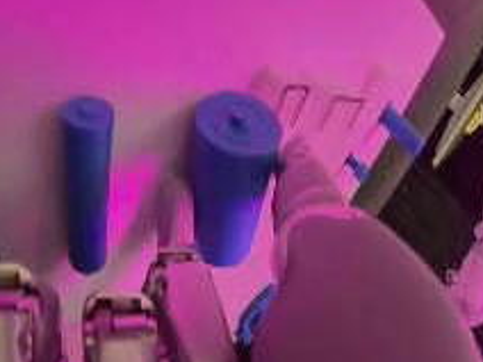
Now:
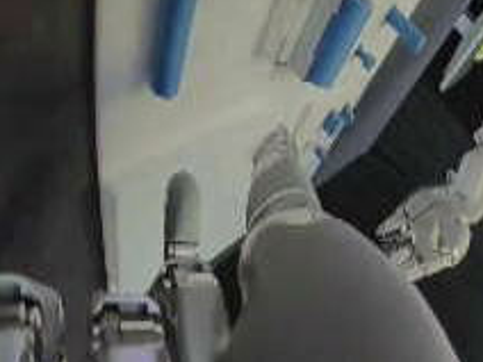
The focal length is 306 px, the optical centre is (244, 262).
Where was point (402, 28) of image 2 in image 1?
[395, 126]
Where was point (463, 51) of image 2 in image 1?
[454, 125]
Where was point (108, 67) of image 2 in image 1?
[10, 246]
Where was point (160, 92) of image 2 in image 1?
[80, 267]
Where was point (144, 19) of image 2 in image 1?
[49, 183]
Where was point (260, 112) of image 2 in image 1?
hidden
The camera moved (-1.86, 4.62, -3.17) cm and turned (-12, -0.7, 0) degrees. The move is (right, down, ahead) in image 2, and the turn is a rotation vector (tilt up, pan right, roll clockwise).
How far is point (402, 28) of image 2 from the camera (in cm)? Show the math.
Same point in image 1: (395, 126)
Lens distortion: too large to triangulate
Depth by eye ≈ 24.2 cm
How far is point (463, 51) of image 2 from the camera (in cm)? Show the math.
Same point in image 1: (454, 125)
Lens distortion: too large to triangulate
Depth by eye ≈ 117.5 cm
